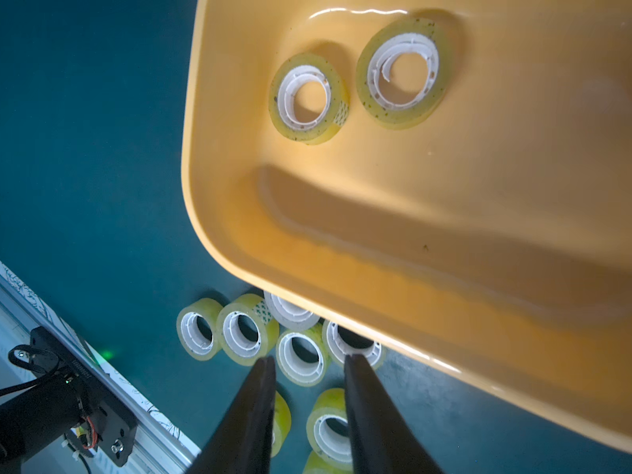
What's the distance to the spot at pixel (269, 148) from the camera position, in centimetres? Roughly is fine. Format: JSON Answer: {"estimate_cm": 17}
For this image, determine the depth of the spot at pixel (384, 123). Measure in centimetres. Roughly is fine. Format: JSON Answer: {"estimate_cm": 15}
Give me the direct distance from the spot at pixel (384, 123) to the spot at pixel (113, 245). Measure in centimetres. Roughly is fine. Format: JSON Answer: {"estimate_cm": 28}
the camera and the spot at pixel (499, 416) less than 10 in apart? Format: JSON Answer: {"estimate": true}
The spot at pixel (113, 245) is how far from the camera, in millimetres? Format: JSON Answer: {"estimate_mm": 267}
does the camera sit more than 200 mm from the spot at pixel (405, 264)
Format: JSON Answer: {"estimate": false}
